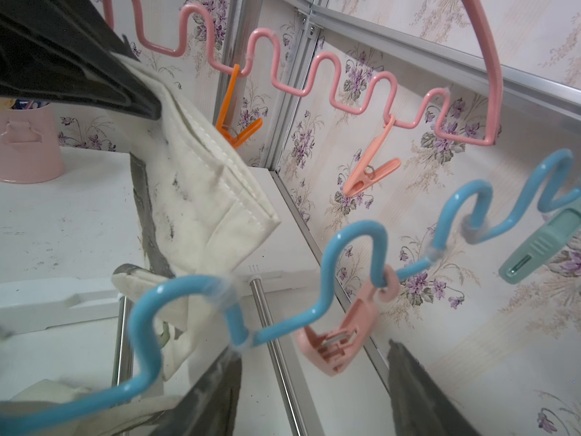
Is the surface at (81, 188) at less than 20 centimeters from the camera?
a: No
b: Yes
a
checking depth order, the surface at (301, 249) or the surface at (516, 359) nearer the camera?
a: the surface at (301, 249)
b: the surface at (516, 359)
b
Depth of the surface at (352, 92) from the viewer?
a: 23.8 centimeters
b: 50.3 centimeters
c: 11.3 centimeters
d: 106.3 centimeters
b
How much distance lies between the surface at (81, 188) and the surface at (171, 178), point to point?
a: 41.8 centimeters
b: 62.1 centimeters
a
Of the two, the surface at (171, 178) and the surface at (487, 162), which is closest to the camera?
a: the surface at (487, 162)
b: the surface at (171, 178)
b
